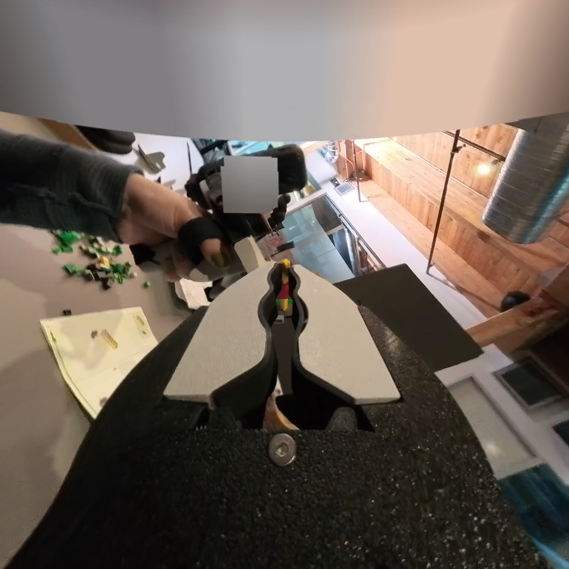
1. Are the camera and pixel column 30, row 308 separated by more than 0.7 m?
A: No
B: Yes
A: No
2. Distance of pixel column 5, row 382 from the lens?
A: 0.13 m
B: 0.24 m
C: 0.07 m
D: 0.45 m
B: 0.24 m
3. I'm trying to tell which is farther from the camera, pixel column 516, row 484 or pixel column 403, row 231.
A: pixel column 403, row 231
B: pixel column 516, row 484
A: pixel column 403, row 231
